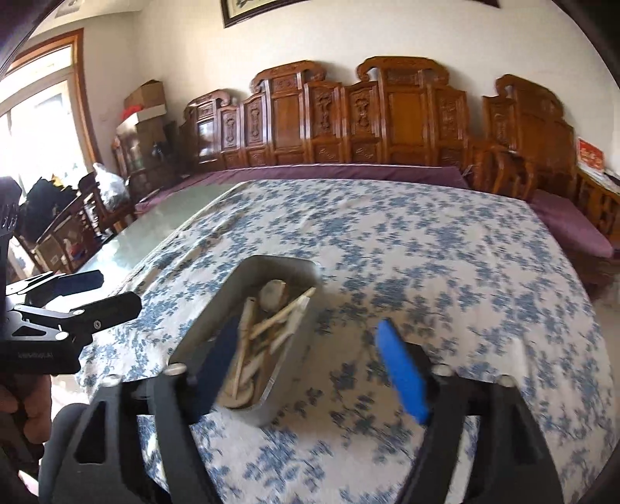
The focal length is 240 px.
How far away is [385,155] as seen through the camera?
116.8 centimetres

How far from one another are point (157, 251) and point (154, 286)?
158mm

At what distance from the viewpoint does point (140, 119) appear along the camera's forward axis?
1292mm

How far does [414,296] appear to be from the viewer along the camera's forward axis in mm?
307

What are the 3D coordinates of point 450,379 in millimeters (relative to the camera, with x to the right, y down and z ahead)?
(51, 43, 68)

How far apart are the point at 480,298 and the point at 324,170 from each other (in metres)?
1.052

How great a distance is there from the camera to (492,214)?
17.71 inches

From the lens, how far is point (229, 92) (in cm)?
134.2

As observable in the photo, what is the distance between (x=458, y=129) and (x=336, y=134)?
69.2 cm

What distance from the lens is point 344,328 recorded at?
286mm

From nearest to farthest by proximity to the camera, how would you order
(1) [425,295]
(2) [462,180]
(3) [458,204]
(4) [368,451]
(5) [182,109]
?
(4) [368,451] < (1) [425,295] < (3) [458,204] < (2) [462,180] < (5) [182,109]

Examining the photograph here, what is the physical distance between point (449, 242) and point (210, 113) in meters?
1.826

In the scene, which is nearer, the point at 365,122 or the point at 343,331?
the point at 343,331

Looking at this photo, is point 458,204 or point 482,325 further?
point 458,204

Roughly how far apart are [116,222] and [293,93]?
5.015ft

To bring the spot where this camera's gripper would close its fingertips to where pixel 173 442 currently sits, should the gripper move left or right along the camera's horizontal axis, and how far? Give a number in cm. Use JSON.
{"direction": "left", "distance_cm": 3.8}

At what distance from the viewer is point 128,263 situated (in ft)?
1.645

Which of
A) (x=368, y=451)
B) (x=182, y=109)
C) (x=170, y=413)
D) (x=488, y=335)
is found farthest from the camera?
(x=182, y=109)

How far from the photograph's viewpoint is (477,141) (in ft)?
2.471

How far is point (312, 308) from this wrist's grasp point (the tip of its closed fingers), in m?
0.140

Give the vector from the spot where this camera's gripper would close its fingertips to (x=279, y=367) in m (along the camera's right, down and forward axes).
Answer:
(-0.027, 0.058, 0.069)

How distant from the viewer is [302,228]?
0.497m

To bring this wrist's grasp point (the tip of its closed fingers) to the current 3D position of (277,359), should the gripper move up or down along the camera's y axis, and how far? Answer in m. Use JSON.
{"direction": "down", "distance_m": 0.076}

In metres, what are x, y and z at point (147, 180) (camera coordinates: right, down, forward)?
(-1.256, -0.635, 1.468)

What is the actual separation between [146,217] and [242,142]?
3.180 feet

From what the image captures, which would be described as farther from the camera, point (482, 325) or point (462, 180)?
point (462, 180)

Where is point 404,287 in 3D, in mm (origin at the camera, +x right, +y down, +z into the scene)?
(138, 37, 325)
